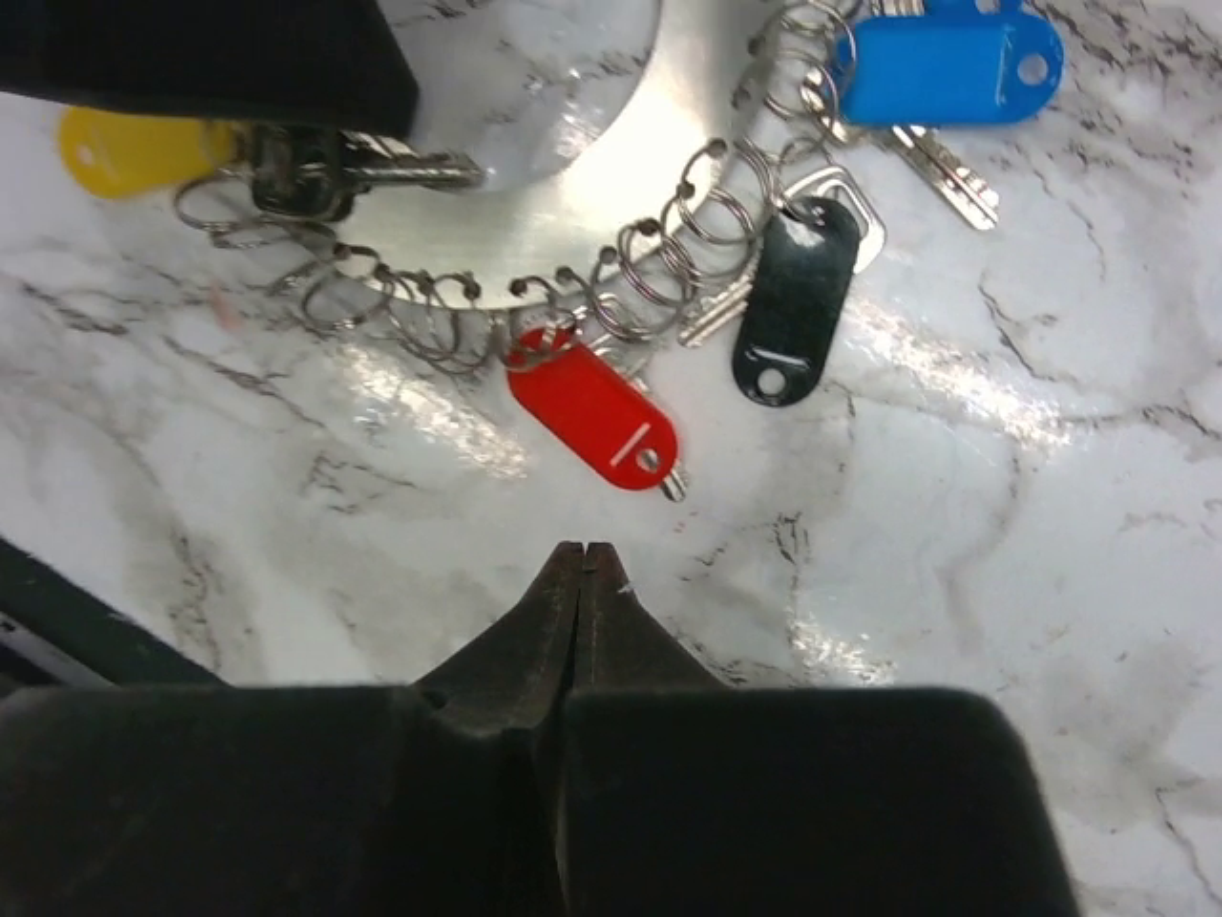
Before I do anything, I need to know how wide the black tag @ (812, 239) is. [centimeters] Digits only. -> 2.0
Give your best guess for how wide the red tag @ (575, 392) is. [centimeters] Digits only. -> 2.0
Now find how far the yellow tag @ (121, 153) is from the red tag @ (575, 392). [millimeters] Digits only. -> 128
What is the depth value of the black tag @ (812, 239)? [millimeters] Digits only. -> 172
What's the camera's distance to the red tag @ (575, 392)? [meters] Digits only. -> 0.182
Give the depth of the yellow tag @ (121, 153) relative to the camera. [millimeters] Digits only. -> 184
